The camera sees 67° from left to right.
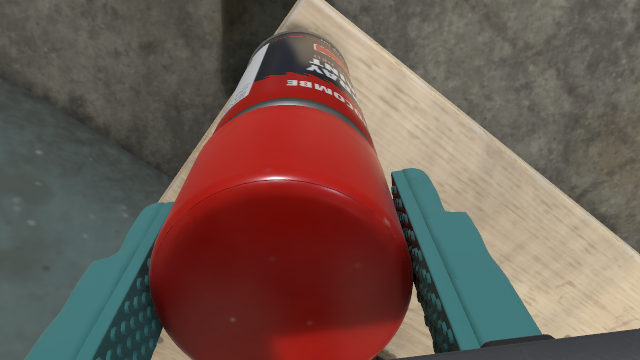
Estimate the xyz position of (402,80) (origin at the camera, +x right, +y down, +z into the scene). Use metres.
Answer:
(0.052, -0.063, 0.305)

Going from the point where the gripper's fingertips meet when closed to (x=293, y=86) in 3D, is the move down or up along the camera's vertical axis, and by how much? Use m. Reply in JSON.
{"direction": "up", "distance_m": 0.043}

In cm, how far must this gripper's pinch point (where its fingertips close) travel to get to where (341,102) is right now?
4.7

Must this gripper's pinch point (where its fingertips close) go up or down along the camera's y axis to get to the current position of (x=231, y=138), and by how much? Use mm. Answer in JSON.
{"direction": "up", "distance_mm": 22}

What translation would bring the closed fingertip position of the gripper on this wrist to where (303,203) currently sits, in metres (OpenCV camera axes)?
(0.007, -0.006, -0.049)

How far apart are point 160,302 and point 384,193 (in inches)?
2.37

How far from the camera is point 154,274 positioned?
11.1cm

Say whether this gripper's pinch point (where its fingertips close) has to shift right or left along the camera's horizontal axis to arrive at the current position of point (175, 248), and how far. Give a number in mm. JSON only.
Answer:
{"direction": "left", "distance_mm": 22}

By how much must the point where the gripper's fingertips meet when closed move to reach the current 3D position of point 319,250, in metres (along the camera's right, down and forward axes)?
(0.010, 0.005, -0.043)

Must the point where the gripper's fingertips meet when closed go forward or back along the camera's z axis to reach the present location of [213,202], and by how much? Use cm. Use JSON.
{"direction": "back", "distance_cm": 4.8}

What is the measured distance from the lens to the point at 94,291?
109 mm

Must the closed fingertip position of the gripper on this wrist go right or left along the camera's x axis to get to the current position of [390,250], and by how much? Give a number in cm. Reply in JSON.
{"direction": "right", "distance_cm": 2.6}

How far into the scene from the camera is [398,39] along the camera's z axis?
1.17m

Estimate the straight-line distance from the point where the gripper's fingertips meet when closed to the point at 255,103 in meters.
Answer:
0.04

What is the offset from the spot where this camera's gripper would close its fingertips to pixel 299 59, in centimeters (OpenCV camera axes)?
(0.1, -6.4, 6.2)

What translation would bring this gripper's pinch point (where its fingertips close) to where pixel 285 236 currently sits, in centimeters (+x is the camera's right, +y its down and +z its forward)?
(0.3, 0.2, -4.5)

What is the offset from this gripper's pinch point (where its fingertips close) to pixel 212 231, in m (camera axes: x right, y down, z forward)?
(-0.013, 0.001, -0.046)

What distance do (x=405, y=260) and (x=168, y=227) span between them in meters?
0.05

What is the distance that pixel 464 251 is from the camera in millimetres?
104

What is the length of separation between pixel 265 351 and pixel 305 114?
0.215 feet
